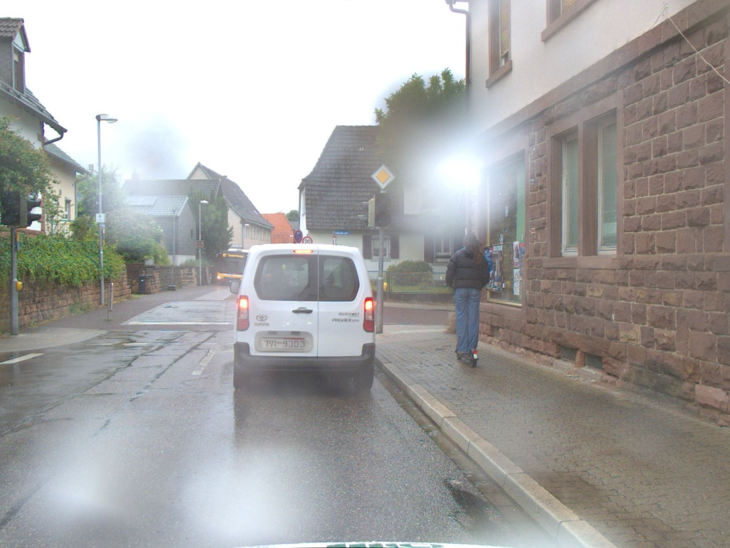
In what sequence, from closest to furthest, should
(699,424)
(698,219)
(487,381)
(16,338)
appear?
(699,424), (698,219), (487,381), (16,338)

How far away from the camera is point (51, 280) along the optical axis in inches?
787

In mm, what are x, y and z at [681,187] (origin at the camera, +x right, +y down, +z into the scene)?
(3101, -815, 7305)

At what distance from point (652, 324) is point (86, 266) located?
63.8 feet

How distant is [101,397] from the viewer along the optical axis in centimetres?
851

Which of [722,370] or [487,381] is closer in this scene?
[722,370]

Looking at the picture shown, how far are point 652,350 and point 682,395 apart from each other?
2.14 ft

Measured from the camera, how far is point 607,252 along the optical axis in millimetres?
9333

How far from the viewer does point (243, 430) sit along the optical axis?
8.46 m

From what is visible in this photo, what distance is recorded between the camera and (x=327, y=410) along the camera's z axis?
8017 mm

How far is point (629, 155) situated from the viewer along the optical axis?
8322mm

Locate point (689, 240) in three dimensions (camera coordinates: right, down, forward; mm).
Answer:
(3106, -305, 7133)

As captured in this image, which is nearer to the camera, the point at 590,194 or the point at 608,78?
the point at 608,78

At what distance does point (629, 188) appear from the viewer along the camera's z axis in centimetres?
835

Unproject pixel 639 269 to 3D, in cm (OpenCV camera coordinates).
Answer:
(298, -5, 807)

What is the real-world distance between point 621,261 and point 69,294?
17636 millimetres

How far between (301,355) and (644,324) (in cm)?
385

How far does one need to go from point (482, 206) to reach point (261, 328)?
6783 millimetres

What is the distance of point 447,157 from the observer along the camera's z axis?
3378 cm

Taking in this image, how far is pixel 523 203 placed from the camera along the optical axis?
12.5 meters

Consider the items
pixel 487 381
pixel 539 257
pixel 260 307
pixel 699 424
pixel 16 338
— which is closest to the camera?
pixel 699 424

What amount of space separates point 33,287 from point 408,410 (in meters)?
13.6
